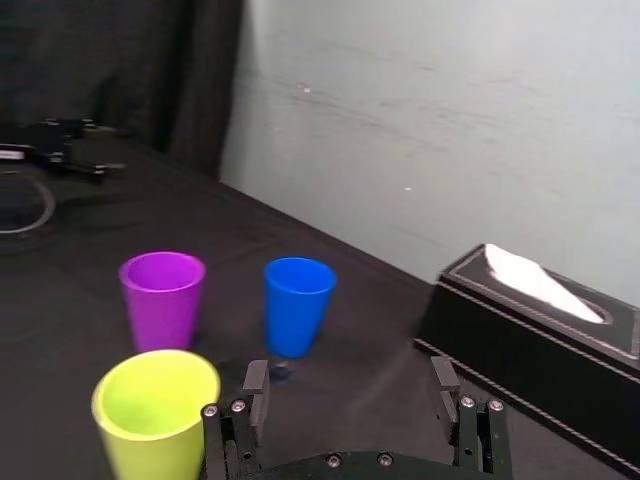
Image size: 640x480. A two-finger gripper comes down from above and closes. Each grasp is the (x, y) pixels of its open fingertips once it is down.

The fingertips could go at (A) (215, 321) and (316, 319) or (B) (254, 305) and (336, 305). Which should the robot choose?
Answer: B

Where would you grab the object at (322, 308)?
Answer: [[251, 293], [339, 308]]

